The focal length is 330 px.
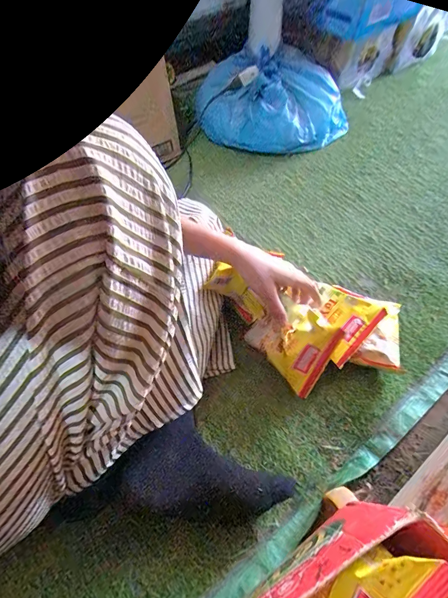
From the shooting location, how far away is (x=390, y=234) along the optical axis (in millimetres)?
661

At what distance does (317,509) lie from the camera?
414 millimetres

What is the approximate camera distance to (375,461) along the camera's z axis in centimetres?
44.4

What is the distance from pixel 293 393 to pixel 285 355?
6.5cm

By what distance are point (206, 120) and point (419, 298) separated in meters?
0.646

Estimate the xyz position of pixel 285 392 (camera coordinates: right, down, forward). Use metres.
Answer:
(0.094, 0.143, 0.499)

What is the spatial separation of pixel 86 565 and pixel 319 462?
12.32 inches

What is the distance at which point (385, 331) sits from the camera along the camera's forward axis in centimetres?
50.9

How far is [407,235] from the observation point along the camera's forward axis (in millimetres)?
663

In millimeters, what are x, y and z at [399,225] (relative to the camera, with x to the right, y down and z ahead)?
(363, -153, 674)

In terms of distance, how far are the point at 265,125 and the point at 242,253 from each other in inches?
18.97

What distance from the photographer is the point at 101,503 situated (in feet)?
1.355

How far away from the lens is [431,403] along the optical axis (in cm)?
48.2

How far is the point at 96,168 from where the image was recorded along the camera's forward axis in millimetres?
169

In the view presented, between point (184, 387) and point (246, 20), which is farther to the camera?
point (246, 20)

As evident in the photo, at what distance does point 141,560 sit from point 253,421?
8.37 inches

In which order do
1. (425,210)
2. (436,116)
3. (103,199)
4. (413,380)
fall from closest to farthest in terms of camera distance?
1. (103,199)
2. (413,380)
3. (425,210)
4. (436,116)

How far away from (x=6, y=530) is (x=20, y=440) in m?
0.116

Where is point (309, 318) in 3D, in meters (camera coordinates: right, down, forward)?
(0.128, 0.029, 0.489)

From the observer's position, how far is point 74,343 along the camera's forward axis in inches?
7.63

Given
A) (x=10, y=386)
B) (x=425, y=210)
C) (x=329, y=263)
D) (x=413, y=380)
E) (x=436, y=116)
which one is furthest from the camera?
(x=436, y=116)

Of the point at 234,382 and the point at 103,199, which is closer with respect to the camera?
the point at 103,199

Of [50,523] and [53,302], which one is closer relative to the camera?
[53,302]
